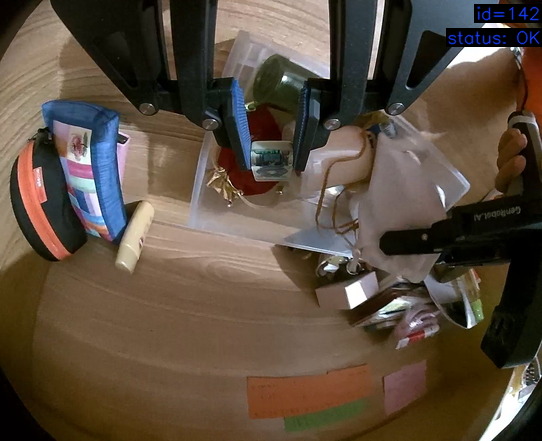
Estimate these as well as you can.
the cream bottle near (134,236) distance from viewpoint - 0.217 m
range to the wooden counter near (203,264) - 0.282 m
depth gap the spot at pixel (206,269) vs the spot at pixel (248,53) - 0.145 m
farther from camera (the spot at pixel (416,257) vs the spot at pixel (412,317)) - the spot at pixel (412,317)
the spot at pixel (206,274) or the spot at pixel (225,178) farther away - the spot at pixel (206,274)
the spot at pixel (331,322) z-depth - 0.293 m
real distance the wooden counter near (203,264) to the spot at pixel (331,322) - 0.217 m
